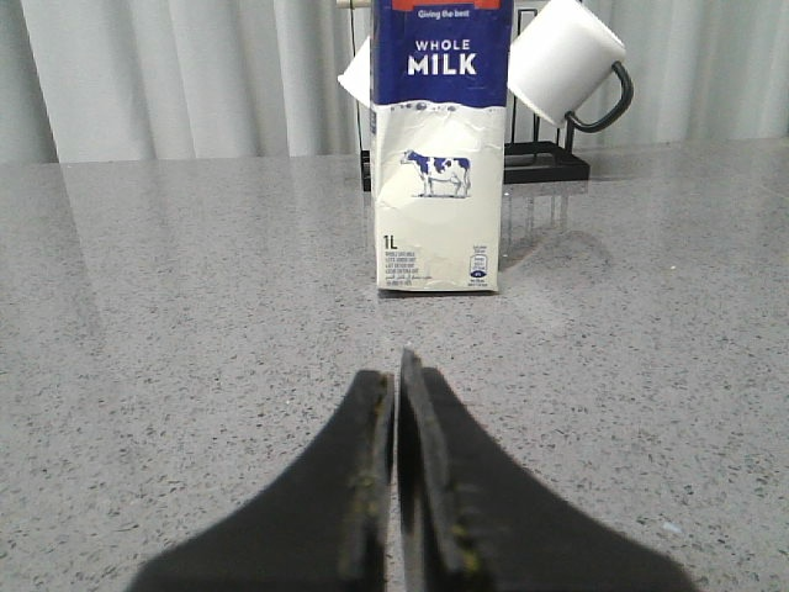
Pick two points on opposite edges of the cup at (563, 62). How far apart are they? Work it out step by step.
Actual size: about 11.5 cm
Edge pixels: (525, 29), (622, 114)
Size in pixels = sqrt((622 - 525)^2 + (114 - 29)^2) = 129 px
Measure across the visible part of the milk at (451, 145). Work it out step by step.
Actual size: about 7.0 cm
Edge pixels: (372, 144), (501, 146)
Size in pixels = sqrt((501 - 372)^2 + (146 - 144)^2) = 129 px
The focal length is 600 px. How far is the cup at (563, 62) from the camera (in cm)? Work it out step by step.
Distance from the camera = focal length * actual size / size in pixels = 600 * 11.5 / 129 = 53.5 cm
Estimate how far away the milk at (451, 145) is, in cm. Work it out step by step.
Distance from the camera = focal length * actual size / size in pixels = 600 * 7.0 / 129 = 32.6 cm
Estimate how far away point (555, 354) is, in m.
0.30
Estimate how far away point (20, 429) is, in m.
0.26
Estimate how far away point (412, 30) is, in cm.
30.9
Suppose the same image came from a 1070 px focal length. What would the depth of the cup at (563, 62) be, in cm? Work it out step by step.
Distance from the camera = focal length * actual size / size in pixels = 1070 * 11.5 / 129 = 95.4 cm
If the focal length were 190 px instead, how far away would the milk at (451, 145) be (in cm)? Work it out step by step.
Distance from the camera = focal length * actual size / size in pixels = 190 * 7.0 / 129 = 10.3 cm
